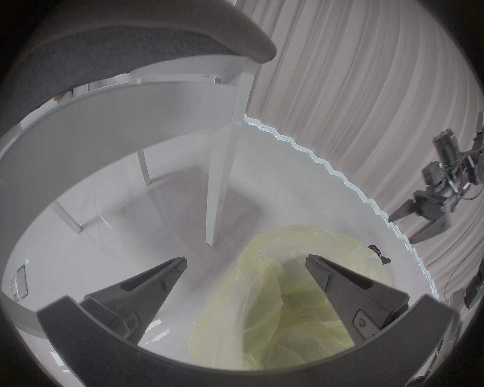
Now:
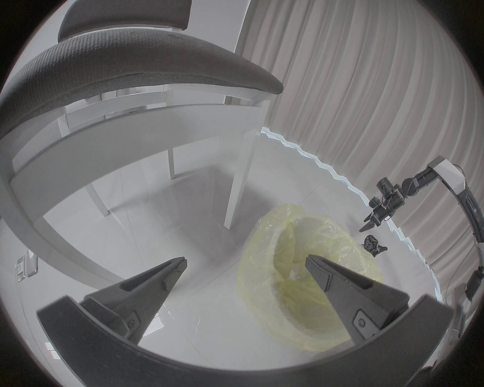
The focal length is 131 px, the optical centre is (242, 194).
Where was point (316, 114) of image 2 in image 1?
[311, 105]
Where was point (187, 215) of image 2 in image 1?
[164, 230]
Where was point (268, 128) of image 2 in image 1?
[259, 120]
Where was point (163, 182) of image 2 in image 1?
[138, 188]
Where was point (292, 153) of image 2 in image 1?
[285, 147]
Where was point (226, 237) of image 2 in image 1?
[209, 256]
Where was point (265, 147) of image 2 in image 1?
[256, 140]
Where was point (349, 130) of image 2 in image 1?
[347, 123]
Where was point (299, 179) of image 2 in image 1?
[294, 177]
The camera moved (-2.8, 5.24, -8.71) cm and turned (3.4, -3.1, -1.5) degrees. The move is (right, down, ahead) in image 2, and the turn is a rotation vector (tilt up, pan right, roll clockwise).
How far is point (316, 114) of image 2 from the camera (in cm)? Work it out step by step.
Same point in image 1: (311, 105)
Lens distortion: too large to triangulate
Depth ≈ 104.2 cm
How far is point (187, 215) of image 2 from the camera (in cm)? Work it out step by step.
Same point in image 1: (164, 230)
Lens distortion: too large to triangulate
Depth ≈ 46.5 cm
